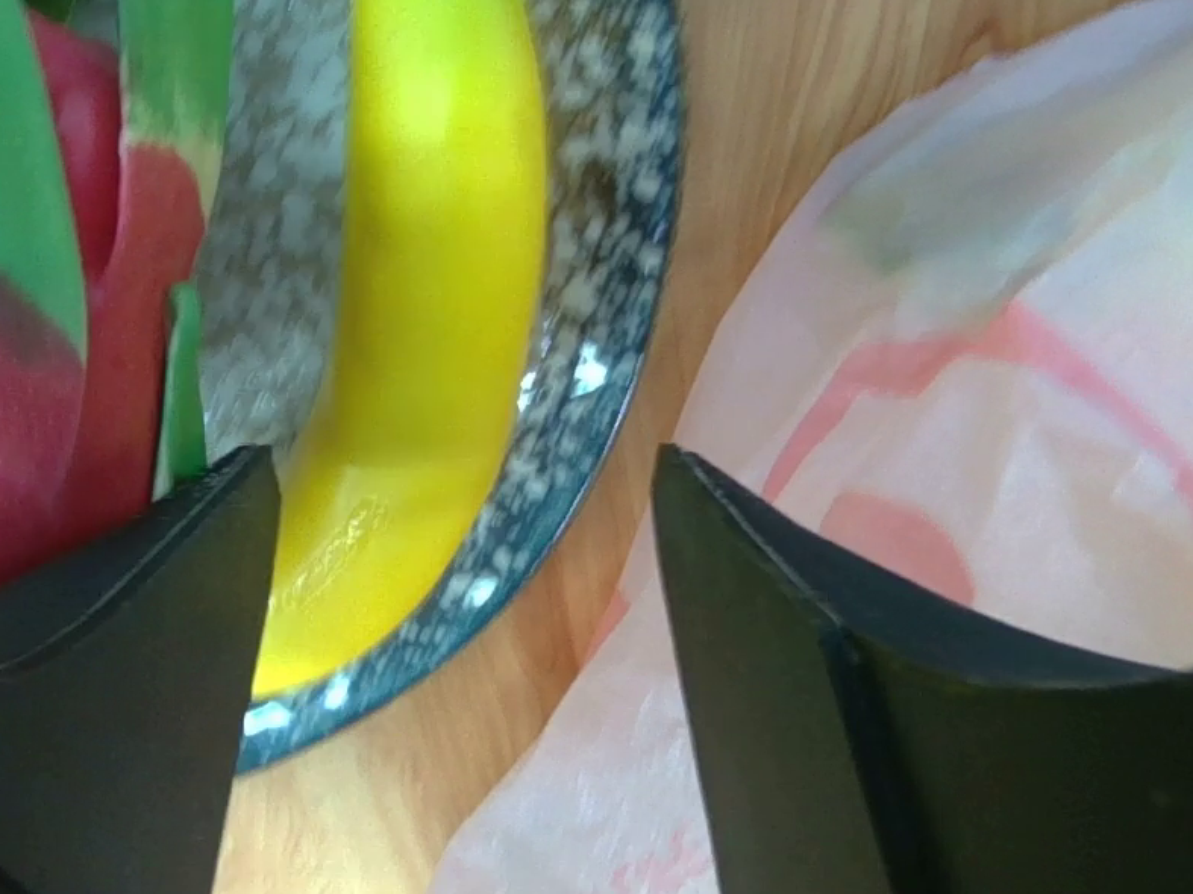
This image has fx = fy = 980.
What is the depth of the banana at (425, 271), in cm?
14.3
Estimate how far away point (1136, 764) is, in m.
0.046
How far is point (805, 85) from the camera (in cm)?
18.8
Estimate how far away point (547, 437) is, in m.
0.195
